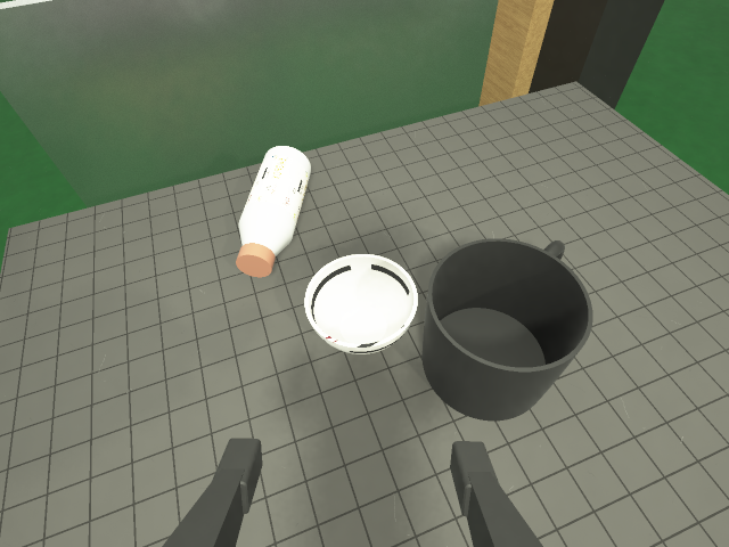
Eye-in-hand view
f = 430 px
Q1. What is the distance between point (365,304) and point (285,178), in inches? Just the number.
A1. 6

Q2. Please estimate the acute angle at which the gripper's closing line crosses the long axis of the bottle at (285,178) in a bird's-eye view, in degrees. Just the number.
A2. 84

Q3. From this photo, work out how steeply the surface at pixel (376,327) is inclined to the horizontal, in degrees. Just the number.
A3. 0

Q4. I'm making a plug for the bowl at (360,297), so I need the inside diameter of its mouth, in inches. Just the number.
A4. 3

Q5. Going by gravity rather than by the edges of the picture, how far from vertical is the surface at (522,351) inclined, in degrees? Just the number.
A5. 90

